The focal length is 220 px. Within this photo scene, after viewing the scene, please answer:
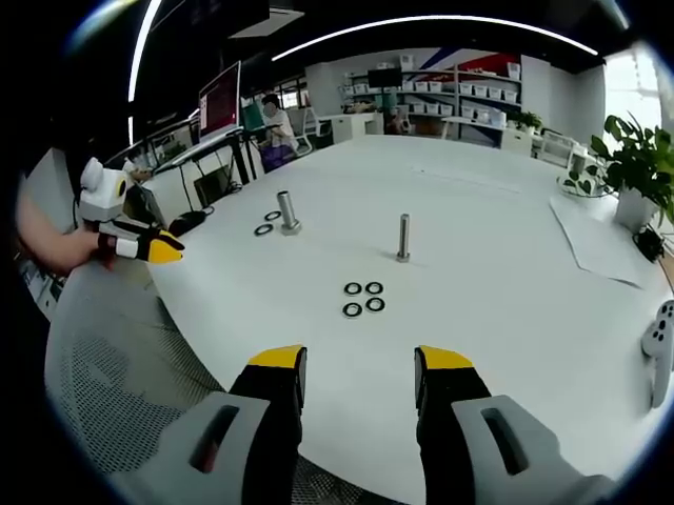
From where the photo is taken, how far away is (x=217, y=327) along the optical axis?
0.694ft

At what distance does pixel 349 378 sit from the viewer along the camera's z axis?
16.2 centimetres

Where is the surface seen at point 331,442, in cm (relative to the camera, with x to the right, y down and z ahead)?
(-1.5, 14.0, 11.8)

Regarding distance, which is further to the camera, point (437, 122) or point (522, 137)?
point (437, 122)

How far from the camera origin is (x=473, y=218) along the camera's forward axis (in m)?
0.33

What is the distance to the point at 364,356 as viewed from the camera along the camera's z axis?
0.582 ft

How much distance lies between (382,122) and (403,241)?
4.00m

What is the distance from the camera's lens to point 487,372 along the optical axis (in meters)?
0.14

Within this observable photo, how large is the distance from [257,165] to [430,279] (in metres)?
2.42

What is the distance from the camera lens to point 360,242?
0.31 meters

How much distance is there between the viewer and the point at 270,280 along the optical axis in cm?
26.8

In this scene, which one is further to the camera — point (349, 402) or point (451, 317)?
point (451, 317)

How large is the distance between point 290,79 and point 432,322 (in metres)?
6.74

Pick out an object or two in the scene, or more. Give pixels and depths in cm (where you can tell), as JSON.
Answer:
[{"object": "thick stud", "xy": [285, 213], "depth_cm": 33.3}, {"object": "white controller", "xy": [661, 337]}, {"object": "thin stud", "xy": [403, 237], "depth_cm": 25.1}]

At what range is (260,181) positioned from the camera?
2.076 ft

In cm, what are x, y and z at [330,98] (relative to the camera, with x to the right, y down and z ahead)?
(-56.0, -403.6, 482.7)

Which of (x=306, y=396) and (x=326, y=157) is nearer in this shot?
(x=306, y=396)

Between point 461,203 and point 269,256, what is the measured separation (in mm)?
347
